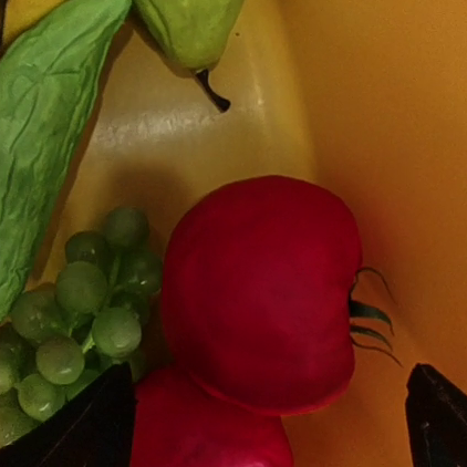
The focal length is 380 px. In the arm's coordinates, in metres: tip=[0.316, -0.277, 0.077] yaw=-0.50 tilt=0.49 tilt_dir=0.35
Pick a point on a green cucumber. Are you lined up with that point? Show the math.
Green cucumber: at (35, 101)
Going straight down, the gripper lands at: (269, 384)
Offset right in the picture: about -0.065 m
Offset up in the picture: about 0.081 m
Picture right, in the arm's axes = (cos(yaw), sin(yaw)) = (cos(-0.50), sin(-0.50)) = (0.878, -0.479)
Picture up, in the arm's axes = (-sin(yaw), cos(yaw)) = (0.479, 0.878)
Move = offset right * picture right + offset up * picture up = -0.065 * (0.878, -0.479) + 0.081 * (0.479, 0.878) = (-0.018, 0.102) m
Target = tip + move = (0.316, -0.277) + (-0.018, 0.102) = (0.298, -0.175) m
Distance to move = sqrt((-0.018)^2 + 0.102^2) = 0.104 m
Lined up (within 0.02 m)? 0.104 >= 0.02, so no
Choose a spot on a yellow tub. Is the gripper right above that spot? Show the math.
Yellow tub: at (382, 74)
Going straight down, the gripper lands at: (269, 384)
Offset right in the picture: about 0.037 m
Offset up in the picture: about 0.086 m
Picture right, in the arm's axes = (cos(yaw), sin(yaw)) = (cos(-0.50), sin(-0.50)) = (0.878, -0.479)
Picture up, in the arm's axes = (-sin(yaw), cos(yaw)) = (0.479, 0.878)
Move = offset right * picture right + offset up * picture up = 0.037 * (0.878, -0.479) + 0.086 * (0.479, 0.878) = (0.074, 0.058) m
Target = tip + move = (0.316, -0.277) + (0.074, 0.058) = (0.390, -0.219) m
Distance to move = sqrt(0.074^2 + 0.058^2) = 0.094 m
Lined up (within 0.02 m)? 0.094 >= 0.02, so no
